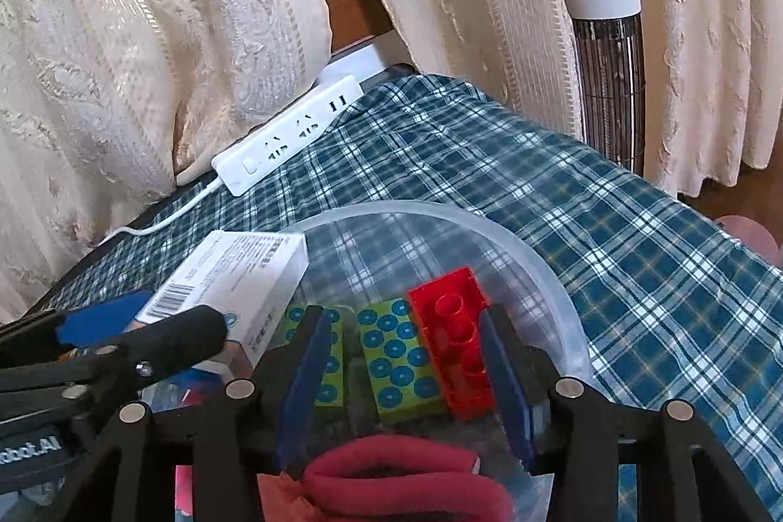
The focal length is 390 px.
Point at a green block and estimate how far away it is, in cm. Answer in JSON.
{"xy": [403, 380], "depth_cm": 15.1}
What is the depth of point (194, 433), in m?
0.065
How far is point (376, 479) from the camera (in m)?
0.120
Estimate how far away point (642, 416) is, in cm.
6.8
